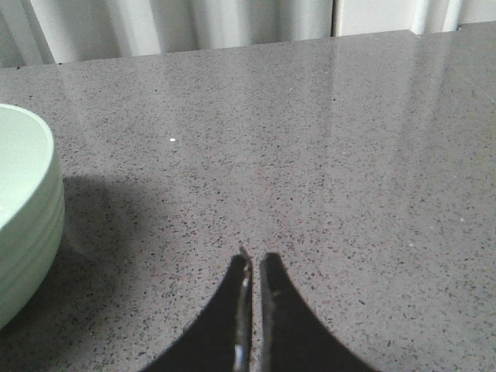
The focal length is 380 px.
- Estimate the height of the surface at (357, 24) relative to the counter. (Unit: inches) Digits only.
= 0.6
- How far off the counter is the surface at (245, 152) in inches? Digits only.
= 0.0
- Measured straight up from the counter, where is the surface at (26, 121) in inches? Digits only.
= 3.6
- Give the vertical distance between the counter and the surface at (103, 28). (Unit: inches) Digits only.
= 1.5
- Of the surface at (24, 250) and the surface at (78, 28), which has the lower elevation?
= surface at (78, 28)
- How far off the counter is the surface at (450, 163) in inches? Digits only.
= 0.0
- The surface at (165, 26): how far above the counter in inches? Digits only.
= 1.5
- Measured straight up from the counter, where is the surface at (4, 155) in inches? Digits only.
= 2.4
